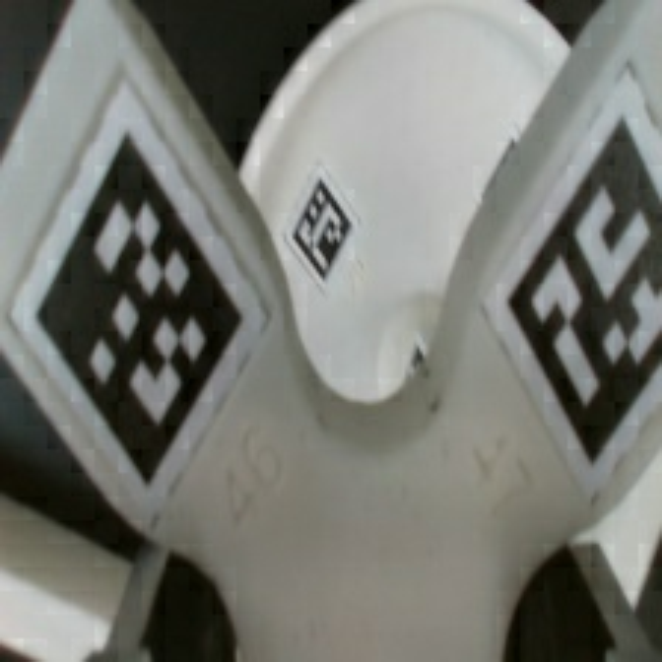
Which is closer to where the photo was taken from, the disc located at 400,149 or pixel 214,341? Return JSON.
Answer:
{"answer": "pixel 214,341"}
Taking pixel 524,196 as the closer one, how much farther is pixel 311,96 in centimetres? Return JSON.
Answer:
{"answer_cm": 13.9}
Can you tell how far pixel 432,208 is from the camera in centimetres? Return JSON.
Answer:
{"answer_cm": 21.8}
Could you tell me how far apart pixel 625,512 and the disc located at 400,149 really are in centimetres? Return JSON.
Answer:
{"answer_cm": 14.7}
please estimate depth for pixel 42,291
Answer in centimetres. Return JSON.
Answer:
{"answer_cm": 6.1}
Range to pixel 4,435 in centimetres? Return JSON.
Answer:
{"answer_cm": 21.8}
